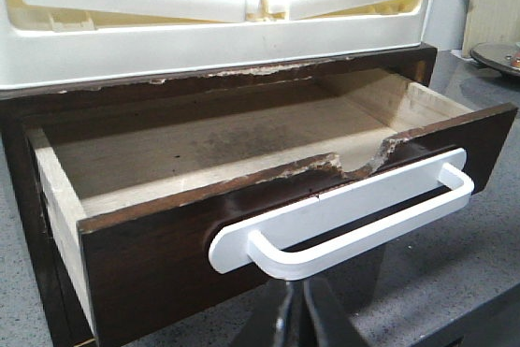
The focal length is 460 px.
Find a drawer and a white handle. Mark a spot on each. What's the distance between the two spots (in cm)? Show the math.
Drawer: pixel (144, 178), depth ~ 33.2 cm
White handle: pixel (241, 243), depth ~ 23.4 cm
Offset in the image plane ~ 8.9 cm
Depth offset = 33.2 - 23.4 = 9.8 cm
Distance = sqrt(offset in the image plane**2 + depth offset**2) = sqrt(8.9**2 + 9.8**2) = 13.2 cm
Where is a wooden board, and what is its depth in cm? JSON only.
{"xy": [501, 11], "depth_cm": 111.7}
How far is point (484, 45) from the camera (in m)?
1.092
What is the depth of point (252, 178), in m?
0.231
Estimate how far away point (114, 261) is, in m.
0.201
